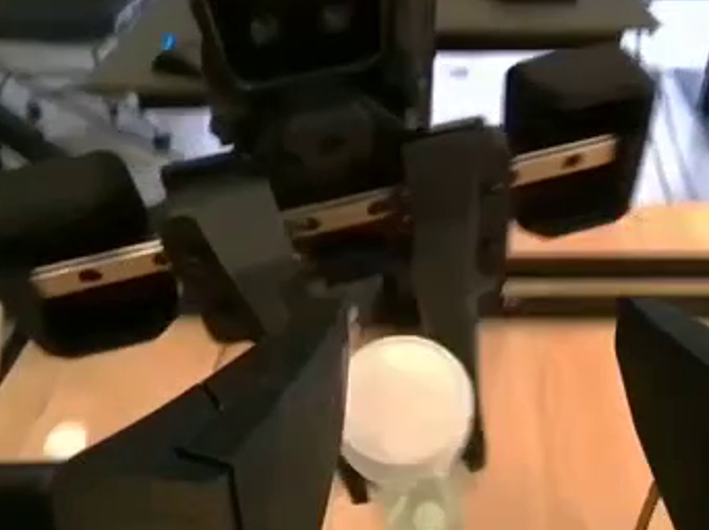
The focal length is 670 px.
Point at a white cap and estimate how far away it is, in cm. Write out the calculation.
Position in the image: (409, 384)
Edge pixels: (403, 481), (416, 339)
Apparent size = sqrt((416 - 403)**2 + (481 - 339)**2) = 143 px
True size ~ 2.8 cm
Depth = focal length * true size / apparent size = 670 * 2.8 / 143 = 13.1 cm
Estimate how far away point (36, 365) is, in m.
0.600
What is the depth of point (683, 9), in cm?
344.6
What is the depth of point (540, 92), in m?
0.192
